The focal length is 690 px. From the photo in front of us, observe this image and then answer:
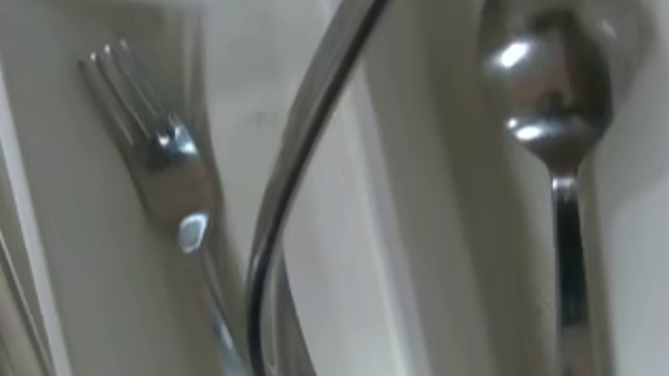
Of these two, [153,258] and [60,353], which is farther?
[153,258]

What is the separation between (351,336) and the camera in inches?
8.72

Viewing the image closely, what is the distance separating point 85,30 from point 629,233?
0.586 ft

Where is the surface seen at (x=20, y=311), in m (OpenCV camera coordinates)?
(-0.116, 0.046, 0.249)

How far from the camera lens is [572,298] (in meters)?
0.203

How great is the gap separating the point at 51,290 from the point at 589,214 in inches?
6.29

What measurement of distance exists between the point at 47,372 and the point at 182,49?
12.8 centimetres

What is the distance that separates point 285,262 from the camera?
0.740ft

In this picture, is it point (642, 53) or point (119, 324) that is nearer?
point (642, 53)

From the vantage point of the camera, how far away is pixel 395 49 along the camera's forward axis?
7.56 inches

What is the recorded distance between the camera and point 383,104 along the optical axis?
6.98 inches

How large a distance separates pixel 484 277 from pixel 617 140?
0.055 m

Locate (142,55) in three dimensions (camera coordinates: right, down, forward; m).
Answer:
(-0.064, -0.044, 0.229)

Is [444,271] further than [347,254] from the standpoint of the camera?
No

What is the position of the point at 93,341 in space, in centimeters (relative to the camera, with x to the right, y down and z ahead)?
(-7.4, 4.7, 20.7)

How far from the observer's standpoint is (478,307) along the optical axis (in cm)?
20.9

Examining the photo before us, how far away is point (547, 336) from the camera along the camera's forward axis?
20.6cm

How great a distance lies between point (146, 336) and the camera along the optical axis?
0.738 feet

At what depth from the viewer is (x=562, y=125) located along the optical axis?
19.8 cm
